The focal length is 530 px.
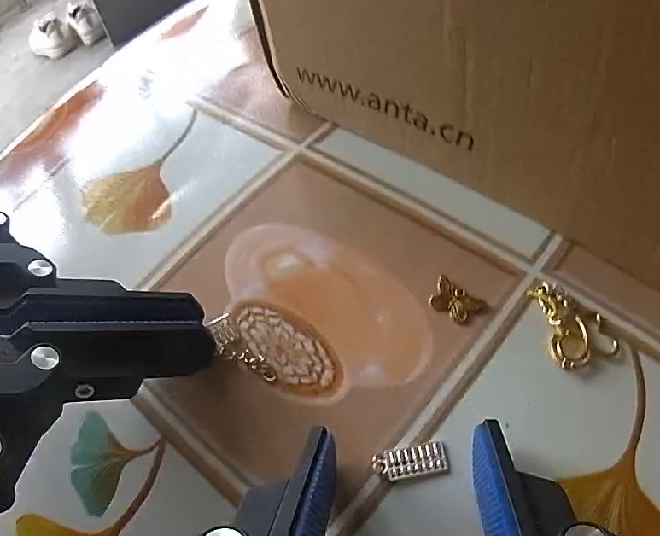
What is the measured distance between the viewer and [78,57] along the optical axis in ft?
4.50

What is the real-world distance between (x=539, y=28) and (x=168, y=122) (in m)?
0.18

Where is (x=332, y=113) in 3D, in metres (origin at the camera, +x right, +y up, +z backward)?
(0.000, 0.061, -0.202)

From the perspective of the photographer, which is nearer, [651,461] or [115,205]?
[651,461]

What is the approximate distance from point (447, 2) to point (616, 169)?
0.208ft

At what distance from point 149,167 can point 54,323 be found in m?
0.12

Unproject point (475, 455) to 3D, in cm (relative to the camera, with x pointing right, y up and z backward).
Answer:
(3.5, -4.6, -11.9)

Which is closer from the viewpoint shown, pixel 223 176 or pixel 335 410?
pixel 335 410

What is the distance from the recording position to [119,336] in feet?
0.41

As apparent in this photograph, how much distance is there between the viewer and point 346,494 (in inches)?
5.11

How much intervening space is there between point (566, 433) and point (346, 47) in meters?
0.14

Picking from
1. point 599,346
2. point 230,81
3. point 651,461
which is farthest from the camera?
point 230,81

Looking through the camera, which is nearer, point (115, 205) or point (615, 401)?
point (615, 401)

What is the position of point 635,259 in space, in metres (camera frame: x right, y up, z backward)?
(0.092, 0.004, -0.141)

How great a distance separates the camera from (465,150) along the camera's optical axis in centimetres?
16.5

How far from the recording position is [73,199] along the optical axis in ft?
0.72

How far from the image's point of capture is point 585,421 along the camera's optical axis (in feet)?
0.42

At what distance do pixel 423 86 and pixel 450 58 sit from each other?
18mm

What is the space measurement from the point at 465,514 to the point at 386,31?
0.457ft

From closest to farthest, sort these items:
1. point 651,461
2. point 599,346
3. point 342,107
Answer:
point 651,461
point 599,346
point 342,107

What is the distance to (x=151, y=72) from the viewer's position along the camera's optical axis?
10.53 inches

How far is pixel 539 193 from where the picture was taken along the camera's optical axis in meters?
0.15

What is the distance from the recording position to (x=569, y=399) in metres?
0.13
